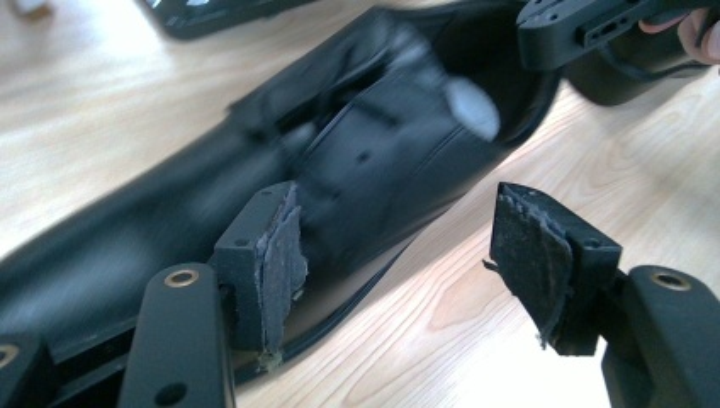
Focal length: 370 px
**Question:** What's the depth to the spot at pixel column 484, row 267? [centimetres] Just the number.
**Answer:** 22.3

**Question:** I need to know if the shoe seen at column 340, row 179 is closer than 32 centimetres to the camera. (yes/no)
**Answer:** yes

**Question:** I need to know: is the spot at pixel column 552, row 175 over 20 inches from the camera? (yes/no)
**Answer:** no

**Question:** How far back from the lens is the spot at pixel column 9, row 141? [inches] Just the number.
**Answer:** 7.1

